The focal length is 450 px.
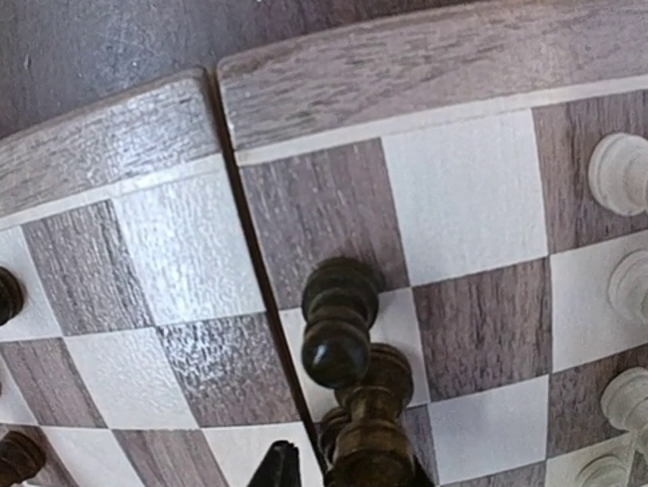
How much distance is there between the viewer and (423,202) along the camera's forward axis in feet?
0.277

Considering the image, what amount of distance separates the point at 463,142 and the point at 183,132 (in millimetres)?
53

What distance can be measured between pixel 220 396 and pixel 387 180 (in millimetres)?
64

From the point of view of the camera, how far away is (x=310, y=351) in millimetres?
67

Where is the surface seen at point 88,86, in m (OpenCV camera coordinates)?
(-0.064, -0.042, 0.107)

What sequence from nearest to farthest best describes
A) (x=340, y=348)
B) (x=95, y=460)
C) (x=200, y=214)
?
(x=340, y=348), (x=200, y=214), (x=95, y=460)

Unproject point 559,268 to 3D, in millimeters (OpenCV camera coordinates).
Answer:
(49, 6, 87)

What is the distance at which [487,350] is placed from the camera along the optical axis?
0.307 ft

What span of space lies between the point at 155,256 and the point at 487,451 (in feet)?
0.306

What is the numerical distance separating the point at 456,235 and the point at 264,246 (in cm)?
3.8

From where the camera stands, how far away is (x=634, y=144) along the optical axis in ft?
0.229

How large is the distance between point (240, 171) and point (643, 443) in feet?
0.347

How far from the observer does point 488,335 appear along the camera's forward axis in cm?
9.2

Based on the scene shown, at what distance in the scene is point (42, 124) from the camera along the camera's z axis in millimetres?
86

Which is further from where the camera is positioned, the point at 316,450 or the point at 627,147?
the point at 316,450

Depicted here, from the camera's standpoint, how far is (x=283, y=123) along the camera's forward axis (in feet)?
0.267

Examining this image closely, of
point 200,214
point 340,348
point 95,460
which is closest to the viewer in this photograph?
point 340,348

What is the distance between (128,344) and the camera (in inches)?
3.97

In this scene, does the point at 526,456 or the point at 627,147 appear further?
the point at 526,456

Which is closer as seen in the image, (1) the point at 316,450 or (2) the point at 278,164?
(2) the point at 278,164

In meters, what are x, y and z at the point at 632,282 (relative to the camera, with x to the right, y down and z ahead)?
(0.065, 0.009, 0.080)

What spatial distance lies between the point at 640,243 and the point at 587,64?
0.041 meters

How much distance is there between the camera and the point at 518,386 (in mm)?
96
